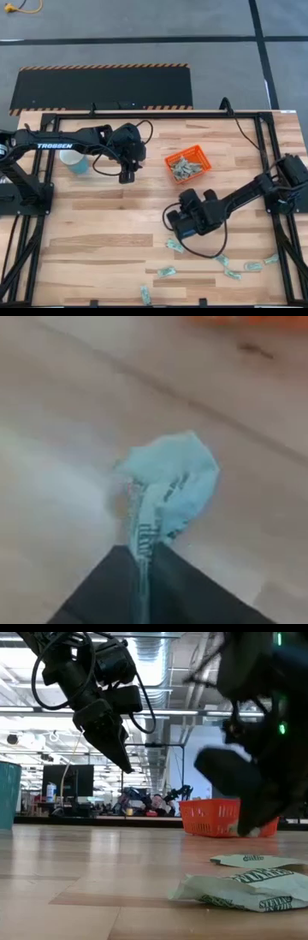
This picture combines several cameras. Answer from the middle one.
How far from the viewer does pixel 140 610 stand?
9.6 cm

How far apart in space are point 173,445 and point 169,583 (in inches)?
1.83

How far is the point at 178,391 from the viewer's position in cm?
14.0

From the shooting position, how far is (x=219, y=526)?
128 millimetres

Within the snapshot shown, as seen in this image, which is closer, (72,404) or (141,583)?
(141,583)

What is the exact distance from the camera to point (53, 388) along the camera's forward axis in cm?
13.5

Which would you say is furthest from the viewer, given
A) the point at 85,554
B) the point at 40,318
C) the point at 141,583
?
the point at 40,318

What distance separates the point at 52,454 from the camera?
0.128 m

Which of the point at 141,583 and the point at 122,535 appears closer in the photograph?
the point at 141,583

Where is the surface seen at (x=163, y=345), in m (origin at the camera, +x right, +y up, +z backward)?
(0.002, 0.036, -0.144)

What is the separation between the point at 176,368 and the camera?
0.465 feet

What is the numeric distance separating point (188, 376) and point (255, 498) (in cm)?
3.9

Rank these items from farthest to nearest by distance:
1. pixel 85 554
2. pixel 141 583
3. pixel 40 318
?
pixel 40 318 > pixel 85 554 > pixel 141 583

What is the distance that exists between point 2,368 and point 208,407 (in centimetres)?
5.8

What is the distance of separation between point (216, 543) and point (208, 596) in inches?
1.82

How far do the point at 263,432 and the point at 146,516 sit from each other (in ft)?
0.144

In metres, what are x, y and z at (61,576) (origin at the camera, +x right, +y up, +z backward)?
(-0.023, -0.026, -0.118)

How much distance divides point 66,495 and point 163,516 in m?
0.026

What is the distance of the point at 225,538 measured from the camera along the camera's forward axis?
0.419ft

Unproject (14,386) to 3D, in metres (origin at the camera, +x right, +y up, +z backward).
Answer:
(-0.039, 0.023, -0.133)

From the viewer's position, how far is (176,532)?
0.404 feet

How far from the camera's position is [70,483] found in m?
0.126

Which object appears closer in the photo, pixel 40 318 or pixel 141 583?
pixel 141 583
